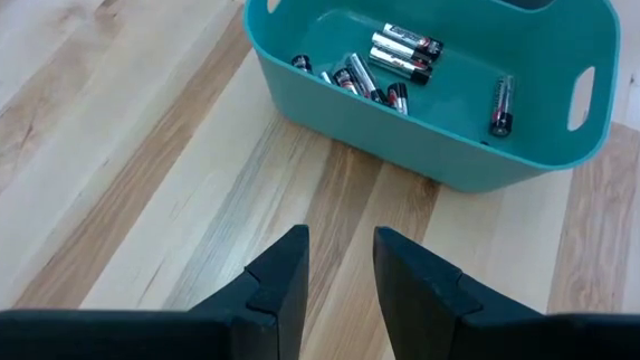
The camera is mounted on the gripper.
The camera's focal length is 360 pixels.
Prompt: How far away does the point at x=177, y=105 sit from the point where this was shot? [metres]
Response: 0.264m

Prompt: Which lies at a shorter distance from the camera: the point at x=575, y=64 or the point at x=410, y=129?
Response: The point at x=410, y=129

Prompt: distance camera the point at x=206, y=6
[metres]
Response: 0.302m

